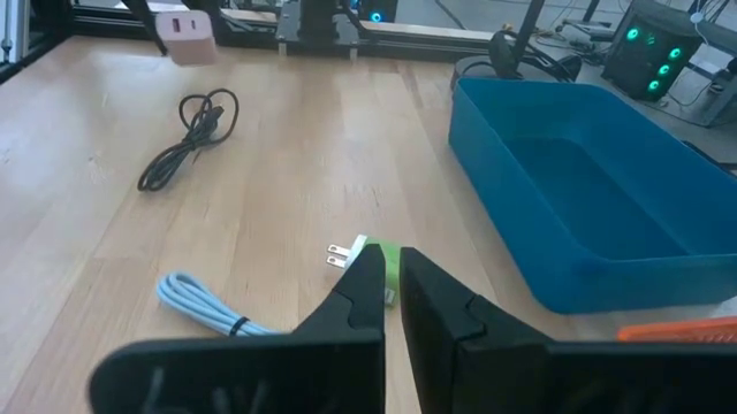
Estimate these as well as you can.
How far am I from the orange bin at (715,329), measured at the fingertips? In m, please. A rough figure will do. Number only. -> 0.21
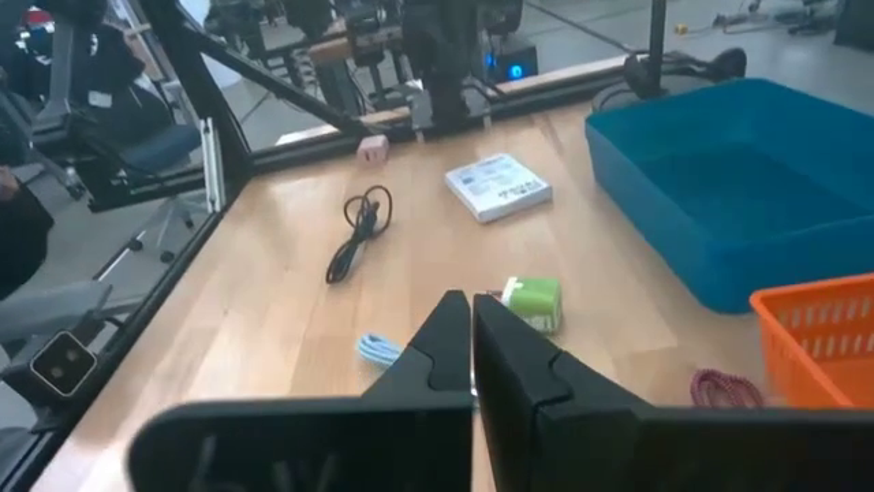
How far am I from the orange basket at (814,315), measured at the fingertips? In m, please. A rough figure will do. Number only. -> 0.24
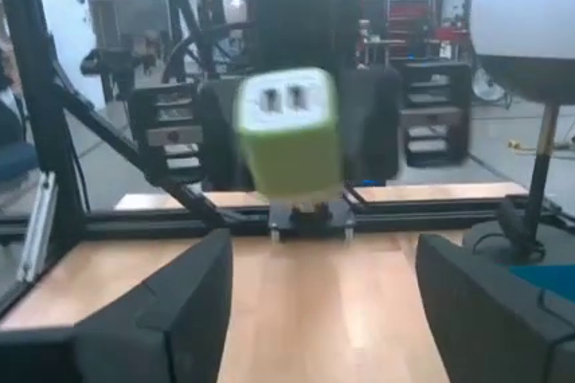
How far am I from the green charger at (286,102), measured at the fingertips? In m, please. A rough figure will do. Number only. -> 0.06
